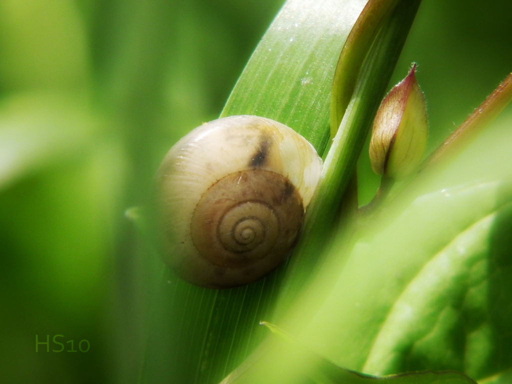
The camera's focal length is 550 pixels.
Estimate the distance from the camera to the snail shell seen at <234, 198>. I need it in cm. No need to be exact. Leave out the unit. 5
